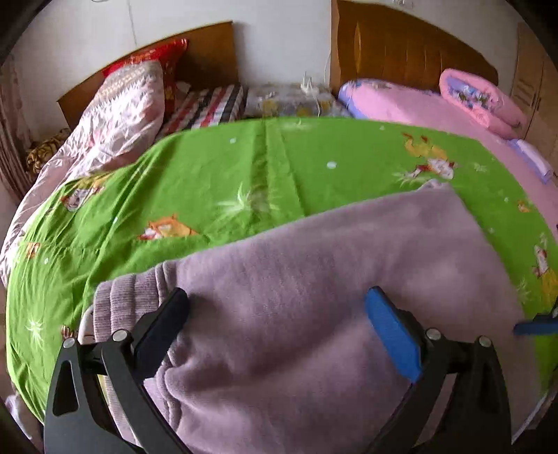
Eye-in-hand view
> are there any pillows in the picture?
yes, there are pillows toward the back.
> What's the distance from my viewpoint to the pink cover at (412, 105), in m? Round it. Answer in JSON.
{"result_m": 0.73}
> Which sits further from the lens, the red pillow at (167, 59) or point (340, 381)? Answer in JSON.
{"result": "red pillow at (167, 59)"}
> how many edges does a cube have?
a cube has 12 edges.
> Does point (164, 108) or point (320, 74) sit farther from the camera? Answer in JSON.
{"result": "point (320, 74)"}
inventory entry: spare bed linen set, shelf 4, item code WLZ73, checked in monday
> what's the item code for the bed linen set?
it's WLZ73
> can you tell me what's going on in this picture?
black gripper fingers with blue pads are at a mauve-gray cloth on a bright green cartoon-print sheet, with pillows and wooden headboards behind.
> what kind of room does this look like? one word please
bedroom
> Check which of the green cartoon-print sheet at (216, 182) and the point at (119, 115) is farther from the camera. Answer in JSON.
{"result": "point at (119, 115)"}
